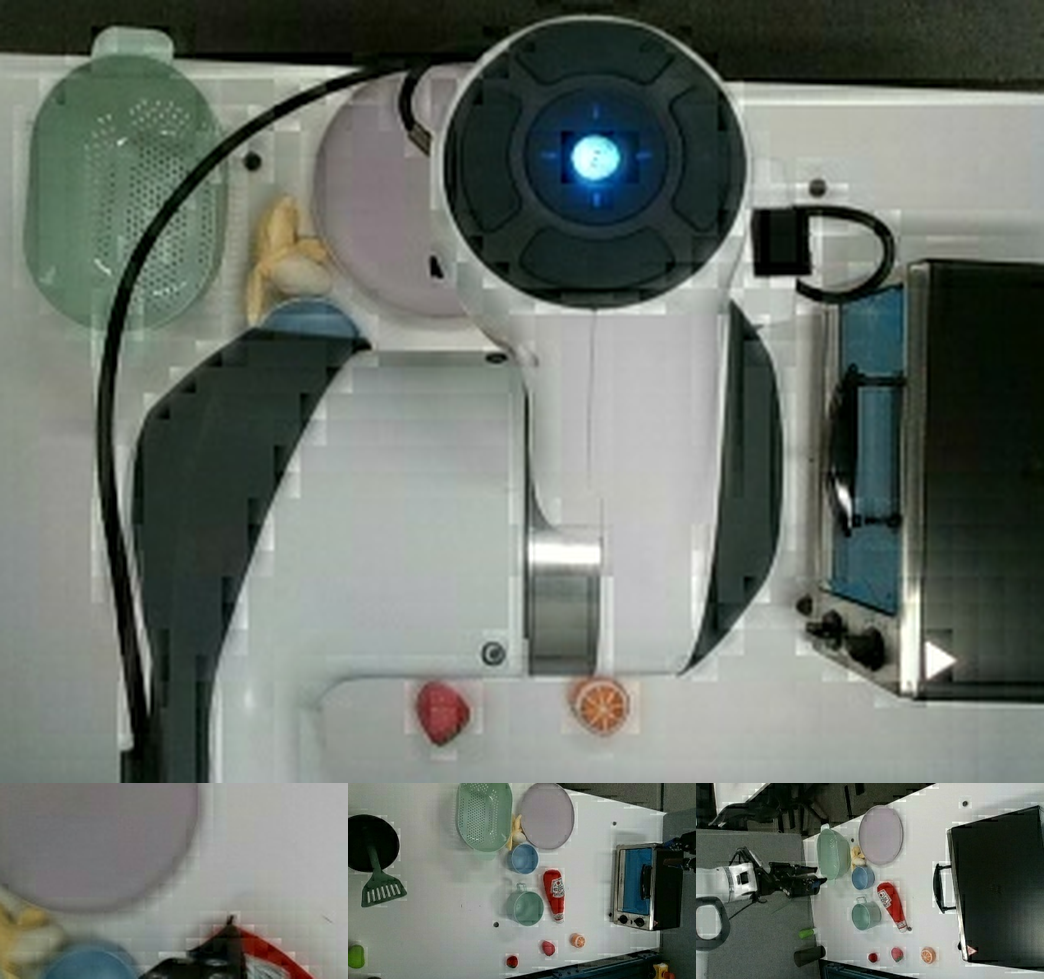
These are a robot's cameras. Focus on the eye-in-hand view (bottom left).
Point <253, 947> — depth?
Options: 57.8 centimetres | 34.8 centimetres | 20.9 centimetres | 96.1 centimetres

57.8 centimetres

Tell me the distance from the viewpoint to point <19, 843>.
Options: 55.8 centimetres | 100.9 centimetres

55.8 centimetres

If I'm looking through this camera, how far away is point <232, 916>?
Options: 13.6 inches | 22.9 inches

22.9 inches

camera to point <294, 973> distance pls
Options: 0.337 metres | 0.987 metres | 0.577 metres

0.577 metres

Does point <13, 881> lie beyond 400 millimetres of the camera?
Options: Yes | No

Yes

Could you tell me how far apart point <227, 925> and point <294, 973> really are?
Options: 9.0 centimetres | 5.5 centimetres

9.0 centimetres

